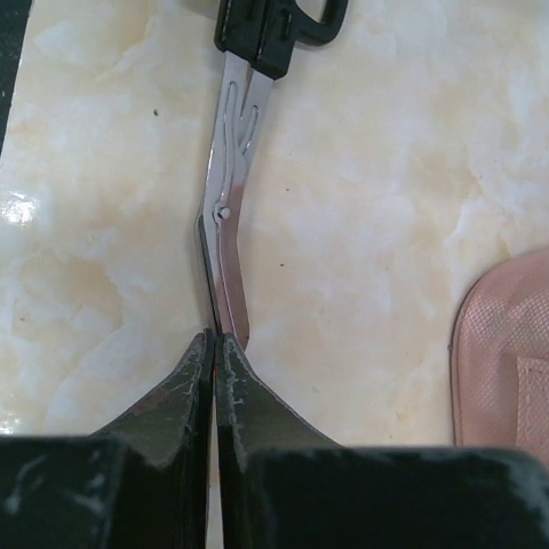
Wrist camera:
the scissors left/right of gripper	Right.
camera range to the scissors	14 centimetres.
